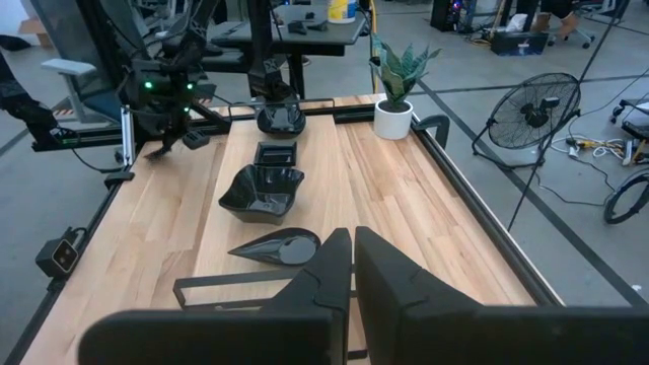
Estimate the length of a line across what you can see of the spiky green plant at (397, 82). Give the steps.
Physical size ≈ 14.5 cm
Endpoints: (391, 110), (404, 51)
Size in pixels = sqrt((404 - 391)^2 + (110 - 51)^2) = 60 px
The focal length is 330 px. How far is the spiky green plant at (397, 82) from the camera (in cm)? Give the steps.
Depth = focal length * physical size / size in pixels = 330 * 14.5 / 60 = 79.8 cm
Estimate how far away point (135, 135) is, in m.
0.847
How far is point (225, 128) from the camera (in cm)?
89.5
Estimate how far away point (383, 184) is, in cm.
71.0
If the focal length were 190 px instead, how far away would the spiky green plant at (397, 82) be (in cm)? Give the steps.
Depth = focal length * physical size / size in pixels = 190 * 14.5 / 60 = 45.9 cm
